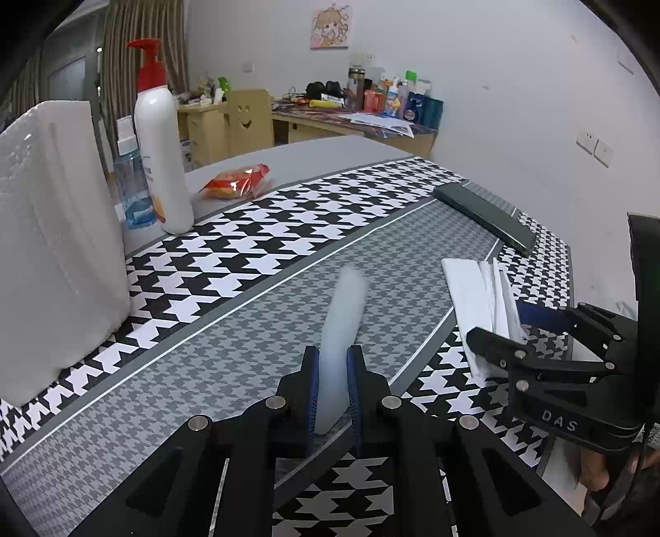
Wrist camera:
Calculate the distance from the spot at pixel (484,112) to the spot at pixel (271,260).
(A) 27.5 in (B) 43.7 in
B
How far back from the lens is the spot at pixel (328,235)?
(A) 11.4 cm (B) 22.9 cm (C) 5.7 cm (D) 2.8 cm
B
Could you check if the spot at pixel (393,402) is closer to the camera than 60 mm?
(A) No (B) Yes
A
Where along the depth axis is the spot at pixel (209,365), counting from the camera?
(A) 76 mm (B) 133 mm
B
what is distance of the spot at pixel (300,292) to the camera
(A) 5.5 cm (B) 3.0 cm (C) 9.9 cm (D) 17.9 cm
D
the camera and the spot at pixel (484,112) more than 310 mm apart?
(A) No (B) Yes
B
